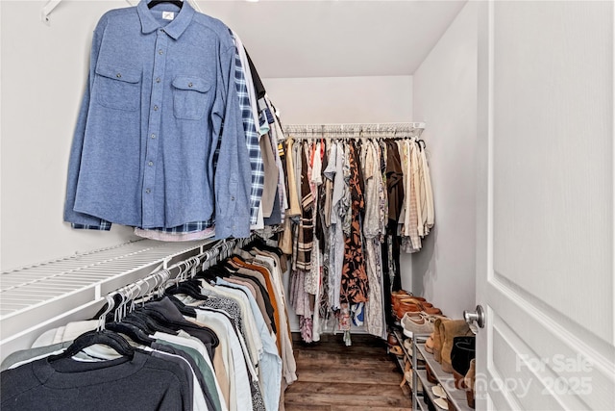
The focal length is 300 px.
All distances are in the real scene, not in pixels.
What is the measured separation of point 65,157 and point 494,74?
49.8 inches

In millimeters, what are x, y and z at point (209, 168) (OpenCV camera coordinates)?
(-327, -121, 994)

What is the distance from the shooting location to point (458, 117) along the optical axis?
5.75 ft

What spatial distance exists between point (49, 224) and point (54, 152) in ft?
0.68

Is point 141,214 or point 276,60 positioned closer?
point 141,214

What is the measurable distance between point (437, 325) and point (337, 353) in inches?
46.1

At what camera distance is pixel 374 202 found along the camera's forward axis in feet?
7.03

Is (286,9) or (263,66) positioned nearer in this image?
(286,9)

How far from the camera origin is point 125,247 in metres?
1.09

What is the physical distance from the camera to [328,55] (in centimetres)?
229

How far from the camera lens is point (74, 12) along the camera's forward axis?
94cm

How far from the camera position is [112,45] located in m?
0.95

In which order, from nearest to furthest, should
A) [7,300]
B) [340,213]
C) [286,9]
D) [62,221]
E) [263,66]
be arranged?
[7,300]
[62,221]
[286,9]
[340,213]
[263,66]

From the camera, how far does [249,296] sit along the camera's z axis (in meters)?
1.16

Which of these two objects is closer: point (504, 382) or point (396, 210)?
point (504, 382)

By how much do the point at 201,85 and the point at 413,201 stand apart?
1.64 m

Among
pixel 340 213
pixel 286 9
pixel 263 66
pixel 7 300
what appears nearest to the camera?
pixel 7 300

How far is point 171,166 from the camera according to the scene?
37.8 inches

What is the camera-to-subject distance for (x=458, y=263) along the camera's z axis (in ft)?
5.77

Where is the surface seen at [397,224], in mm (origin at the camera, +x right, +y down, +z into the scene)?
(673, 144, 2244)

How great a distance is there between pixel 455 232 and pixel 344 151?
37.2 inches

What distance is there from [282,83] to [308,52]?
1.74ft

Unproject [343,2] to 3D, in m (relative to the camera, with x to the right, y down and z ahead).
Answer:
(0.20, -1.15, 1.69)
